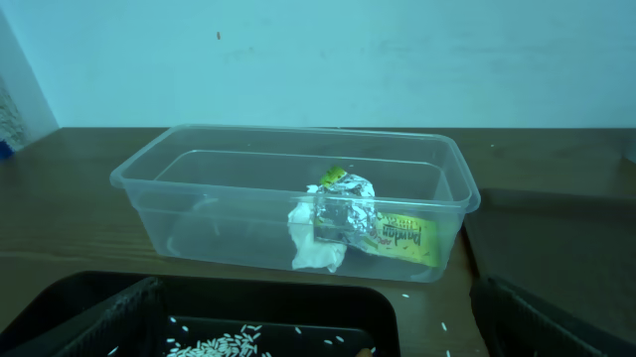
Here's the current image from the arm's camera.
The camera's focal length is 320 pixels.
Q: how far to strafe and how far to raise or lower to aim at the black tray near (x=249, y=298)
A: 6 cm to the left / 13 cm down.
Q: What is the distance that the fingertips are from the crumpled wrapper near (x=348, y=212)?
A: Approx. 17 cm.
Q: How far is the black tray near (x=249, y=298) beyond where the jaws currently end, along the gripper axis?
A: Approx. 12 cm.
